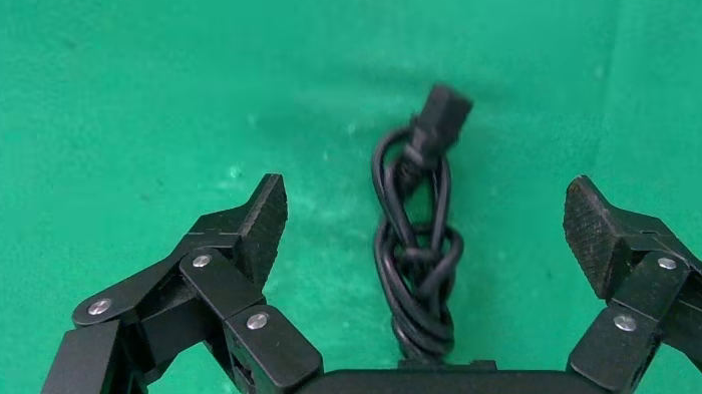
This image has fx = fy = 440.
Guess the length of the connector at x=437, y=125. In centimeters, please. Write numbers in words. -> Four centimetres.
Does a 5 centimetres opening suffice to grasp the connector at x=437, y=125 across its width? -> Yep.
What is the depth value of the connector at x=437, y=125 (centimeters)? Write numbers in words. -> Twenty-one centimetres.
